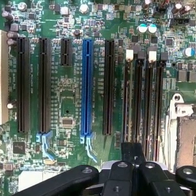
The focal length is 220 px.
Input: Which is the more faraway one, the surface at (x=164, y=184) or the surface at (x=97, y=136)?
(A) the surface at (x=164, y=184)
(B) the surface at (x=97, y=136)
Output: B
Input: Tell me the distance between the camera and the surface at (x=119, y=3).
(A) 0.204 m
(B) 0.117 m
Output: A
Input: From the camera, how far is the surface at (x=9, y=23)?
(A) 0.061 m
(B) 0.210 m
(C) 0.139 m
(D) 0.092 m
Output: B
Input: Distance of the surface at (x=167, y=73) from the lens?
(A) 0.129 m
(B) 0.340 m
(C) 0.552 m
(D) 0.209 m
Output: D
